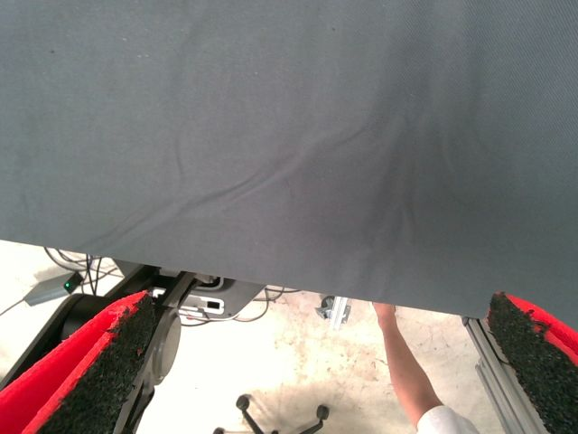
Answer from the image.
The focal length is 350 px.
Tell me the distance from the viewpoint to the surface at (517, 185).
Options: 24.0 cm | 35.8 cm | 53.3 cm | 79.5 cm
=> 24.0 cm
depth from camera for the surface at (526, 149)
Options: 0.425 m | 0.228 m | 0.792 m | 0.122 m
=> 0.228 m
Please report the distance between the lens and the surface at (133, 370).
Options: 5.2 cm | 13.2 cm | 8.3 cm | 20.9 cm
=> 8.3 cm
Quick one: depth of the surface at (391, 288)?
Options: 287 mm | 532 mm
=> 287 mm
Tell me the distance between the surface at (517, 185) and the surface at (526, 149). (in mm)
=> 26 mm
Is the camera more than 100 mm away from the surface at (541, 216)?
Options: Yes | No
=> Yes
